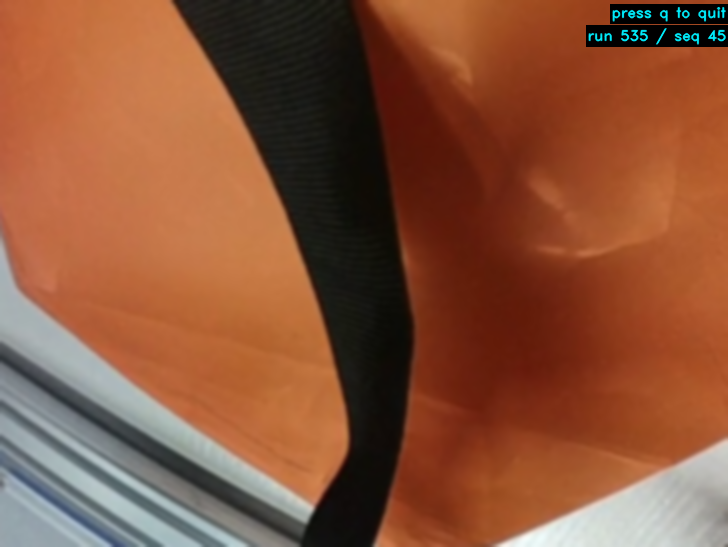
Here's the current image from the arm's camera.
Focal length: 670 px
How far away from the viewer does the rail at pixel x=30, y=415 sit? 24.2 centimeters
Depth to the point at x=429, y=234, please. 9.7 centimeters
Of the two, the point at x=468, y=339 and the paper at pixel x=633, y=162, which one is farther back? the point at x=468, y=339
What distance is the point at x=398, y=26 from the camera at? 7.8 centimeters
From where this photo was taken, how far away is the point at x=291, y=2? 8.1 centimeters
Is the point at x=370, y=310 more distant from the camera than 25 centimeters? no
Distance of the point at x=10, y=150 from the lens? 13.3 centimeters
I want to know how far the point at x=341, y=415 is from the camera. 12.5 centimeters
